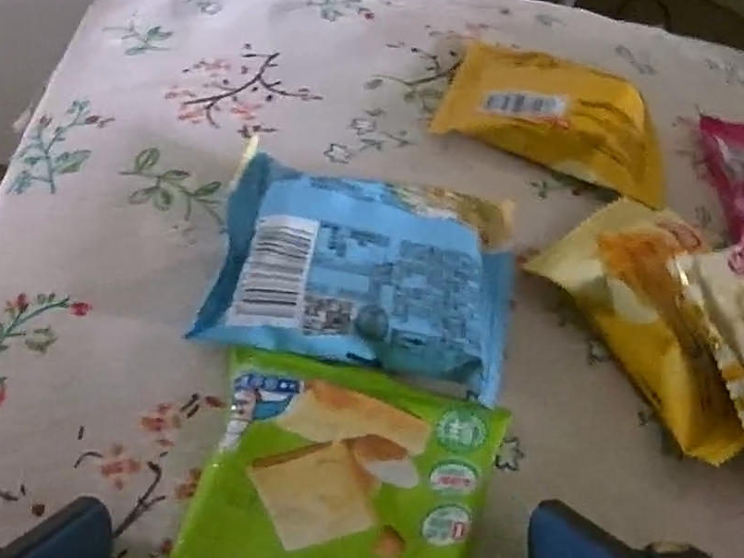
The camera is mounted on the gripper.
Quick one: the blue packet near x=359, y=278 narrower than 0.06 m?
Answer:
No.
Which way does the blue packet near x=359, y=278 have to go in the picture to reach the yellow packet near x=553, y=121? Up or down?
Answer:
up
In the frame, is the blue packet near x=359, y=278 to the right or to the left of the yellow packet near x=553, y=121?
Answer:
left
